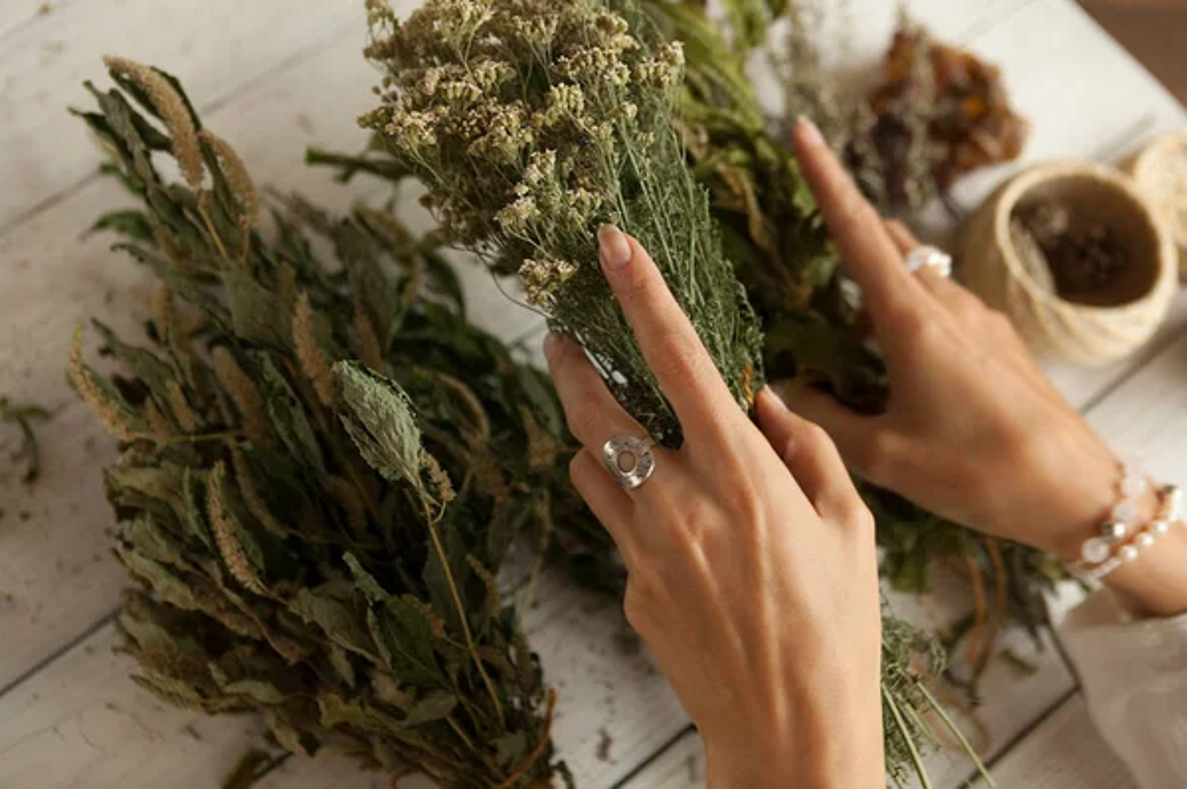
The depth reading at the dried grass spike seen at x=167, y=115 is 471 millimeters.
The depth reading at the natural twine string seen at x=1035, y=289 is 574 millimeters.
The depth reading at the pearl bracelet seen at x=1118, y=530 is 531 millimeters.
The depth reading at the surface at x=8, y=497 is 564 millimeters.
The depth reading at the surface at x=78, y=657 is 550 millimeters.
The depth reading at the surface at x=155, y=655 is 484 millimeters.
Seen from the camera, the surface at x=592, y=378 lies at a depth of 458 millimeters.
